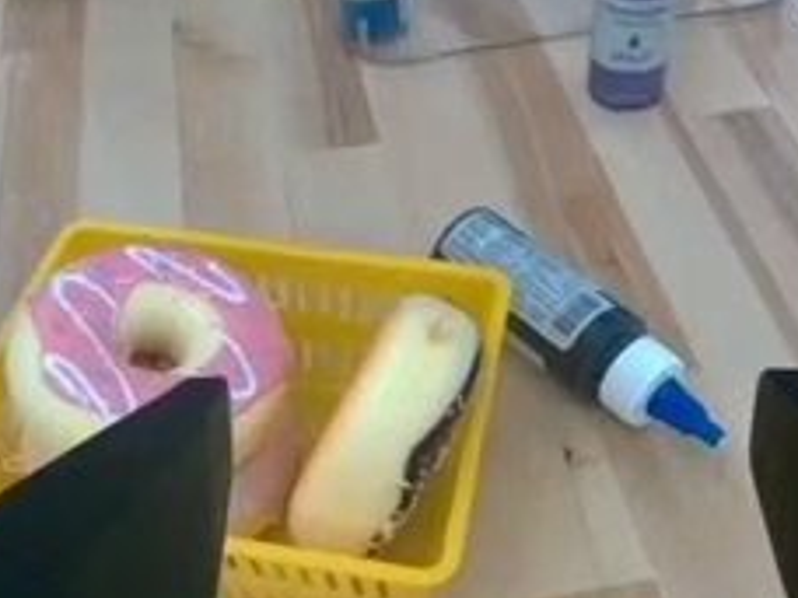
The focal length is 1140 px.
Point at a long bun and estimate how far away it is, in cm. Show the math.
Pixel: (376, 424)
Endpoints: (323, 551), (459, 310)
Span in the image = √((459 − 323)² + (551 − 310)²) = 277 px
Real span ≈ 7.5 cm
Distance from the camera = focal length × real span ÷ span in the image = 1140 × 7.5 ÷ 277 = 30.9 cm
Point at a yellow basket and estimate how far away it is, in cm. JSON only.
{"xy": [285, 582], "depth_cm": 30.8}
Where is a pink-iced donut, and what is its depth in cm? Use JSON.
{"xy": [152, 344], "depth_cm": 34.5}
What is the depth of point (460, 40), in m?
0.564
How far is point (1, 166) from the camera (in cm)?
50.8
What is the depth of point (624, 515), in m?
0.364
